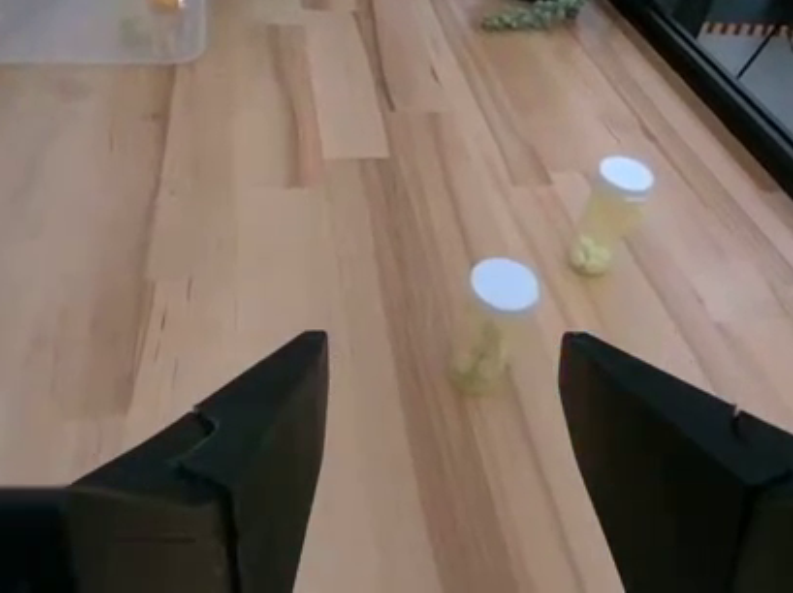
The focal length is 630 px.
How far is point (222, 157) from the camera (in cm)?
37.4
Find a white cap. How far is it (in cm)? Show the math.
Position in the image: (503, 280)
Edge pixels: (472, 285), (538, 285)
Span in the image = 538 − 472 = 66 px
Physical span ≈ 2.5 cm
Distance = focal length × physical span ÷ span in the image = 630 × 2.5 ÷ 66 = 23.9 cm
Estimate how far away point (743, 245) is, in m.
0.37
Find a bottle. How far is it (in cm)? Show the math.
Position in the image: (623, 183)
Edge pixels: (585, 209), (635, 226)
Span in the image = √((635 − 585)² + (226 − 209)²) = 53 px
Physical span ≈ 2.5 cm
Distance = focal length × physical span ÷ span in the image = 630 × 2.5 ÷ 53 = 29.7 cm
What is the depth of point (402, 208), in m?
0.36
